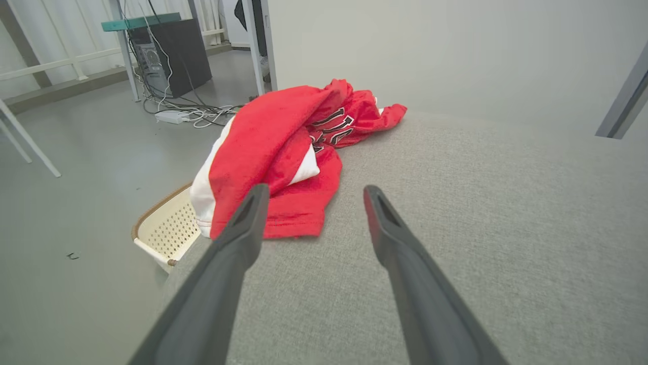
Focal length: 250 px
A string stretched from the spot at pixel (457, 257) to the spot at pixel (494, 244) would measure 0.037 meters.
From where the picture was taken, the spot at pixel (457, 257) is about 0.206 meters away.
The spot at pixel (490, 294) appears at a camera distance of 0.181 meters.
Weighing the spot at pixel (96, 155) against the spot at pixel (494, 244) for camera distance, the nearer is the spot at pixel (494, 244).
The distance between the camera and the spot at pixel (201, 66) comes out to 1.726 meters.
The 3D distance between the spot at pixel (490, 294) and the spot at pixel (470, 69) comes to 0.650 meters.
The camera sees the spot at pixel (125, 14) at a depth of 1.318 meters.
The range from the camera to the spot at pixel (470, 69) is 0.644 meters.
